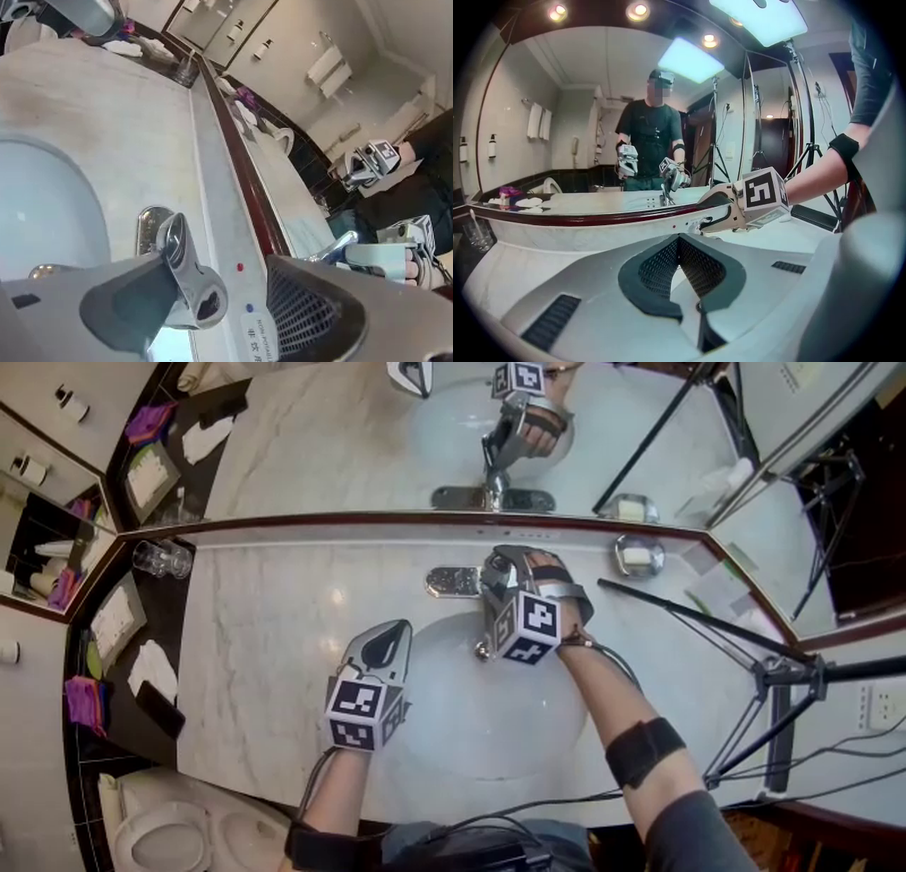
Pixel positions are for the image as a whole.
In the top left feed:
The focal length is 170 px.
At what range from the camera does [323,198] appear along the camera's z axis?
6.032 feet

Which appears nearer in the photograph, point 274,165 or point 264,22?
point 274,165

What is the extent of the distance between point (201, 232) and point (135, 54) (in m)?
0.768

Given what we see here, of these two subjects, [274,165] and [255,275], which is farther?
[274,165]

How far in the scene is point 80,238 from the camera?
17.3 cm

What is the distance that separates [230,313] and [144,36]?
1.325 metres

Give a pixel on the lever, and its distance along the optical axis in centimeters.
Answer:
(185,269), 10.8 centimeters

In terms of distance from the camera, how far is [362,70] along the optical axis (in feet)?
3.916

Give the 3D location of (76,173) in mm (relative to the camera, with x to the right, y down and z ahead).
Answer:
(-228, -7, 210)

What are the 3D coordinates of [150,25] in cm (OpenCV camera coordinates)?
(-47.4, -96.5, 76.8)

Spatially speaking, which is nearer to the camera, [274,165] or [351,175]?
[351,175]

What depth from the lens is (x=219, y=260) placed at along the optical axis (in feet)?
0.834

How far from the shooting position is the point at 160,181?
29.7 cm

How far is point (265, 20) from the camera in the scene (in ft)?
2.903

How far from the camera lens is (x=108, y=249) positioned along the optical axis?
0.185 metres

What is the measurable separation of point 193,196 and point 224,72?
1166mm

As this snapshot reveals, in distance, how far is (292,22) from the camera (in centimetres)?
89.3

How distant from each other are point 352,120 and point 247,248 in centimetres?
173.4
